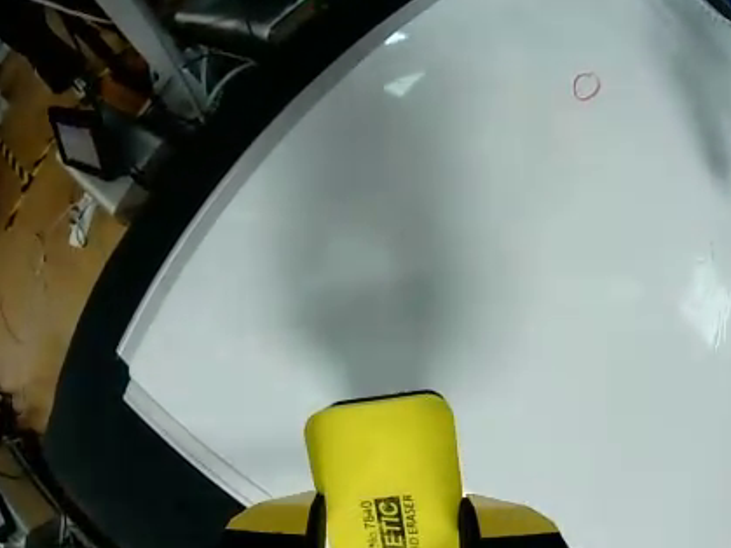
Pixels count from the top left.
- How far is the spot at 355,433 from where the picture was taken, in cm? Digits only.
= 9.4
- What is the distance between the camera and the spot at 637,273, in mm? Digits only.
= 199
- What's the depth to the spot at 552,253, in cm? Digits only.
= 20.4
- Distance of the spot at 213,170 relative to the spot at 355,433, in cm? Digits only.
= 20.5
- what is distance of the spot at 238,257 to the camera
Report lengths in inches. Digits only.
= 8.4
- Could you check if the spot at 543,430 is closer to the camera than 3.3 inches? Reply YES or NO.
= NO.
